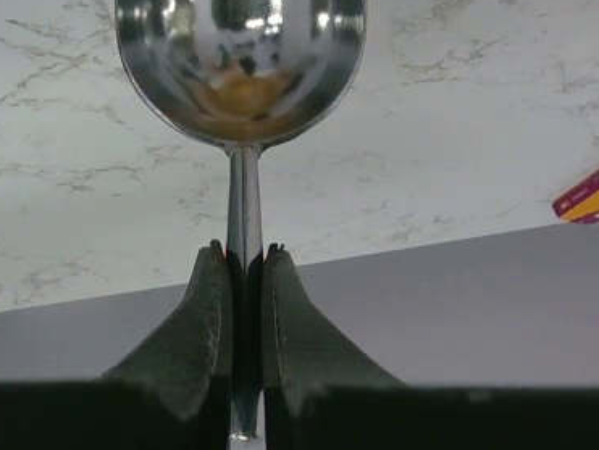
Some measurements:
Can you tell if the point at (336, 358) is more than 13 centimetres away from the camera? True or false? false
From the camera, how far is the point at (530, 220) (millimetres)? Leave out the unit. 509
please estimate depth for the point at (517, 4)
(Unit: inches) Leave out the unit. 11.8
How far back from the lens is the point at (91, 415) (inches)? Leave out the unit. 1.3
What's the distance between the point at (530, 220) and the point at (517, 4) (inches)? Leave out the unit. 9.6
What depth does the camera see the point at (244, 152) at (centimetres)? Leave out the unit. 13.7
